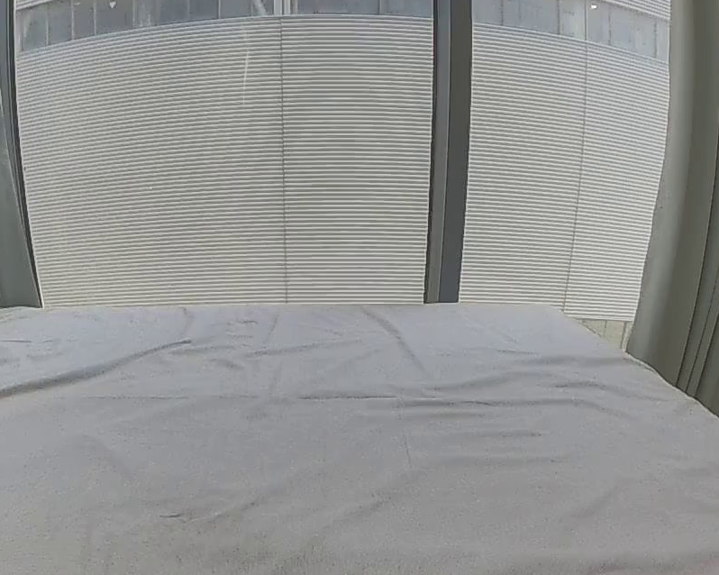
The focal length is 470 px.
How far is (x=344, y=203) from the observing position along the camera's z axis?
1536mm

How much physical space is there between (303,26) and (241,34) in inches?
7.59

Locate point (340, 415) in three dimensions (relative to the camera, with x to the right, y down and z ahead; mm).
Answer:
(-29, 194, 697)

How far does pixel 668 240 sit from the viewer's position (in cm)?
137.5

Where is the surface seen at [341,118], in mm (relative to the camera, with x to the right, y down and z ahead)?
(-52, -537, 1484)

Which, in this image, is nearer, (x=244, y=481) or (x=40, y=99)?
(x=244, y=481)

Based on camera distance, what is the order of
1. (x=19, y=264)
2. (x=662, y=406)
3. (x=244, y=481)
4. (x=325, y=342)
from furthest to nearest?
1. (x=19, y=264)
2. (x=325, y=342)
3. (x=662, y=406)
4. (x=244, y=481)

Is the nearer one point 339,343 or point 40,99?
point 339,343

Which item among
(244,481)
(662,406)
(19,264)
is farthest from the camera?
(19,264)

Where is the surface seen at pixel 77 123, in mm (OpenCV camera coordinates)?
(-910, -582, 1387)

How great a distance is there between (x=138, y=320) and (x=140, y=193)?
0.501 metres

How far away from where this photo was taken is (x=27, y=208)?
140.5 centimetres

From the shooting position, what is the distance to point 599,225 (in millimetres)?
1481

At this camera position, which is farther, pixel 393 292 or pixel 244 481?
pixel 393 292

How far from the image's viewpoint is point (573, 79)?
1.396 metres

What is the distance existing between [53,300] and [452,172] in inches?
55.16

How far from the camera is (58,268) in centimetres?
145.1

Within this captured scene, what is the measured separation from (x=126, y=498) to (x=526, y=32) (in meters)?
1.582

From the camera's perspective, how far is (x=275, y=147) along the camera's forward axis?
1.481 meters

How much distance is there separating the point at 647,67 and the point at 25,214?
2.114m

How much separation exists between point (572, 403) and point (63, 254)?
1.584 meters

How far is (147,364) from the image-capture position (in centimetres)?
87.5

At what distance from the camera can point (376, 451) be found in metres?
0.600
